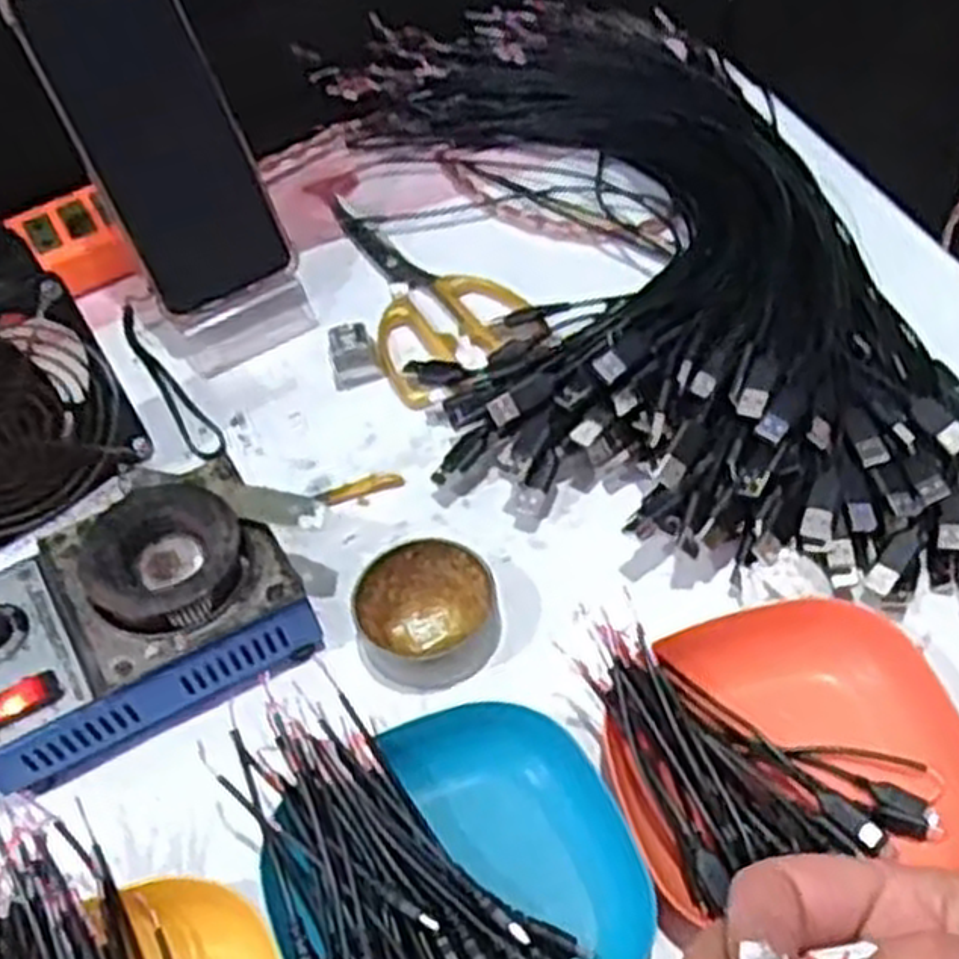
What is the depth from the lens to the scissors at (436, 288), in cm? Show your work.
Edges: (328, 197), (530, 307)
Physical size across the view: about 13.0 cm
Size in pixels = sqrt((530 - 328)^2 + (307 - 197)^2) = 230 px
Focal length: about 1130 px
Depth = focal length * physical size / size in pixels = 1130 * 13.0 / 230 = 63.9 cm
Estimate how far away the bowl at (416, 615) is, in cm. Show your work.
Edges: (422, 538), (422, 692)
Physical size across the view: about 7.0 cm
Size in pixels = 692 - 538 = 154 px
Depth = focal length * physical size / size in pixels = 1130 * 7.0 / 154 = 51.4 cm
